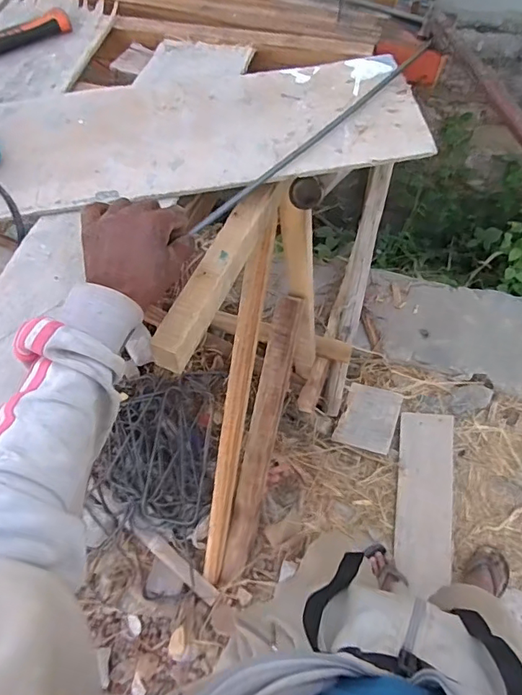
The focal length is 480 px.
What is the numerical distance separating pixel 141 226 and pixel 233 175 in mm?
178

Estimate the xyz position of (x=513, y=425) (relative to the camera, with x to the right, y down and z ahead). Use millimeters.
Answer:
(780, 240, 1487)

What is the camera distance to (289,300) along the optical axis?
45.08 inches

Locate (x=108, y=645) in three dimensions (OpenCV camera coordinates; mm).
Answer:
(-404, 788, 1272)

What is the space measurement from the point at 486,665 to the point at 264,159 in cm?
56.3

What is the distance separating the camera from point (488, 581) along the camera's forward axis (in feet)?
4.08

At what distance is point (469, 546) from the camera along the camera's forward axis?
1.33m

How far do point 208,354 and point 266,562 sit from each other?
626 mm

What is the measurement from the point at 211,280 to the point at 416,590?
1.10 metres

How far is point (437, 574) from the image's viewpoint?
1.28 meters

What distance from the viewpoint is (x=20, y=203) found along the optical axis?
57.3cm

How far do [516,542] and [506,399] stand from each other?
0.42 metres

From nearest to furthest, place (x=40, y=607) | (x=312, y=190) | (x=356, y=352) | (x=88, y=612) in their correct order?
(x=40, y=607) < (x=312, y=190) < (x=88, y=612) < (x=356, y=352)

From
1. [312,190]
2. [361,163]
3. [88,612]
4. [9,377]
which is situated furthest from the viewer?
[88,612]

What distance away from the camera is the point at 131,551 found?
1.34m

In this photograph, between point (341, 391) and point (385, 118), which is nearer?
point (385, 118)

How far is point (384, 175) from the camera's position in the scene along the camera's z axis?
142.3 cm

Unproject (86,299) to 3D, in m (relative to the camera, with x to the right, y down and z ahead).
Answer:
(-0.152, -0.042, 0.420)

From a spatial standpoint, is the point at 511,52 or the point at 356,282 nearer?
the point at 356,282

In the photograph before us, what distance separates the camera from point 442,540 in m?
1.33

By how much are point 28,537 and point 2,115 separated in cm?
57.6

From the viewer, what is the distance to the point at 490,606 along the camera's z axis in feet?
2.59

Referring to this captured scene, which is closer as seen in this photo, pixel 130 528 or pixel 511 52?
pixel 130 528
